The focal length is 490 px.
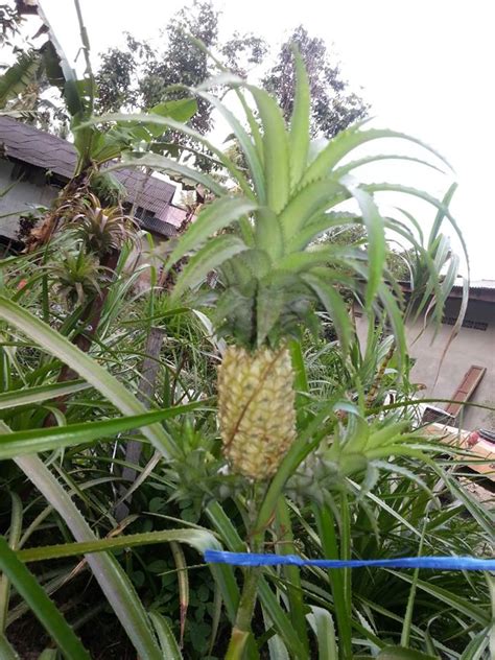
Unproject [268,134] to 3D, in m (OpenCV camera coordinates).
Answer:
(0.03, -0.27, 0.68)

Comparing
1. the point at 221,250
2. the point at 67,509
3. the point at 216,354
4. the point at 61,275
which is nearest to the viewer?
the point at 221,250

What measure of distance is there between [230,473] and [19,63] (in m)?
4.80

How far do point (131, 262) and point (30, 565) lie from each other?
1.81m

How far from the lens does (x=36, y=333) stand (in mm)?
1021

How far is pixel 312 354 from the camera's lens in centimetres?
335

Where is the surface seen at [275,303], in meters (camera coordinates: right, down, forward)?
(0.04, -0.04, 0.69)

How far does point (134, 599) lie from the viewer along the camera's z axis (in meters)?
0.96

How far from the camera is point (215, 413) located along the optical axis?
67.9 inches

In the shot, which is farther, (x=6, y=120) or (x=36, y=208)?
(x=6, y=120)

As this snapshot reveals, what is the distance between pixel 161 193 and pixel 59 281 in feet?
51.7

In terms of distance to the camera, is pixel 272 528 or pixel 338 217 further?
pixel 272 528

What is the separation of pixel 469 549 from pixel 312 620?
916 millimetres

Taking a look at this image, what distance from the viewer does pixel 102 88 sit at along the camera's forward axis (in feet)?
67.7

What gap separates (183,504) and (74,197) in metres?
1.27

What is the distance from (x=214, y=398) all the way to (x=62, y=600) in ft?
2.56

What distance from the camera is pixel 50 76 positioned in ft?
10.8

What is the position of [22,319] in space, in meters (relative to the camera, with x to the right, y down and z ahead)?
(-0.47, -0.02, 1.03)

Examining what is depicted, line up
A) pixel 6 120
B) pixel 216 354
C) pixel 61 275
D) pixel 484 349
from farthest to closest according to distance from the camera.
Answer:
pixel 6 120, pixel 484 349, pixel 216 354, pixel 61 275

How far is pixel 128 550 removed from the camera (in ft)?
4.94

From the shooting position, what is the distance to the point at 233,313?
71cm

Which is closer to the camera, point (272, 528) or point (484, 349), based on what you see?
point (272, 528)

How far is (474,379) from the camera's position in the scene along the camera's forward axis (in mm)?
11500
